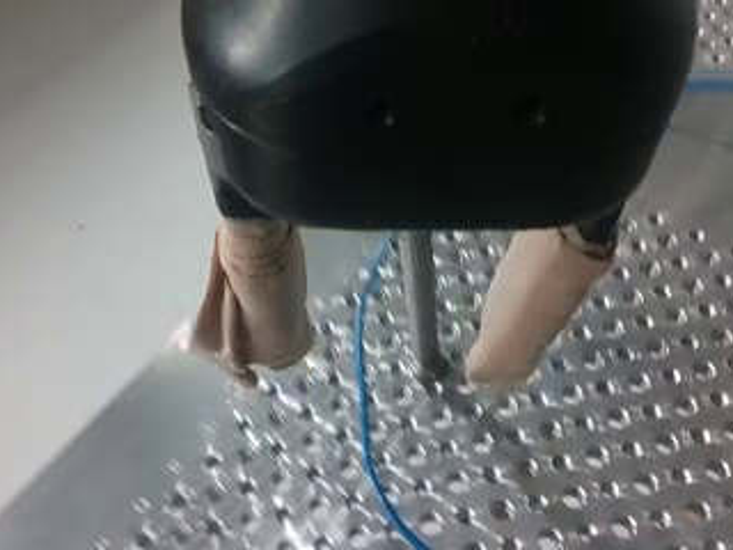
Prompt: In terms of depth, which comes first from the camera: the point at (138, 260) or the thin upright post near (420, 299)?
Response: The thin upright post near (420, 299), by the look of it.

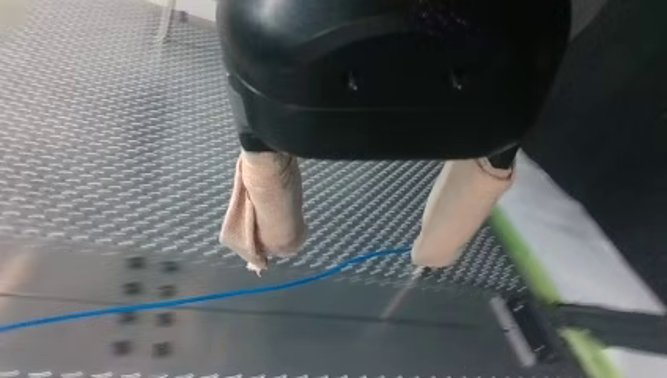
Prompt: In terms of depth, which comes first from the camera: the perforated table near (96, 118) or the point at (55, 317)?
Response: The point at (55, 317), by the look of it.

